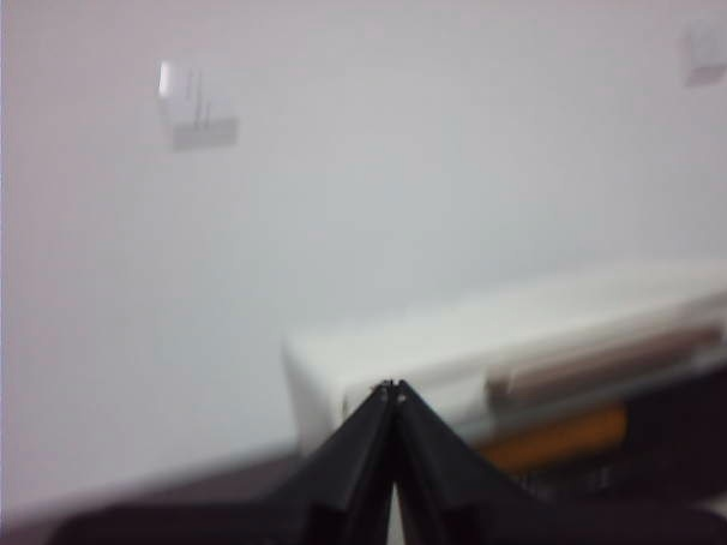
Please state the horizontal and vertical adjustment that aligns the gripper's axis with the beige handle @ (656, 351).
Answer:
right 5.3 in and down 2.3 in
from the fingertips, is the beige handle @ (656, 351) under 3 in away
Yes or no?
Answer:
no
